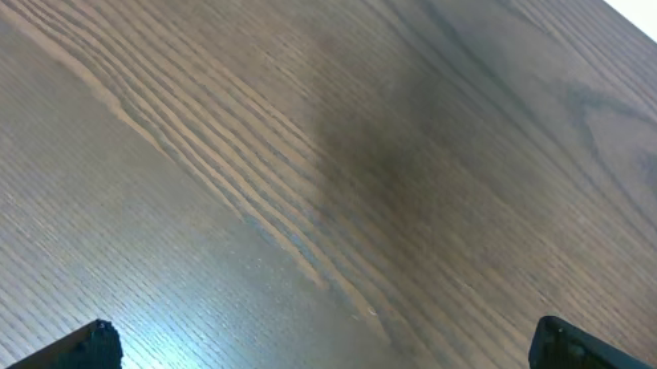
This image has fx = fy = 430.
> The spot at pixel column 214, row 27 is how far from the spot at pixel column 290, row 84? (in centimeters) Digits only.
7.5
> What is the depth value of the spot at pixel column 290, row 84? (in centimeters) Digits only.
33.7
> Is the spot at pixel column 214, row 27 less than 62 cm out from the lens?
Yes.
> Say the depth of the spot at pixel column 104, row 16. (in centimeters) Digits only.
32.7
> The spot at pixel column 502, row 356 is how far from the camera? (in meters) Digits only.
0.319
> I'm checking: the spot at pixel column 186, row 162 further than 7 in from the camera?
Yes.
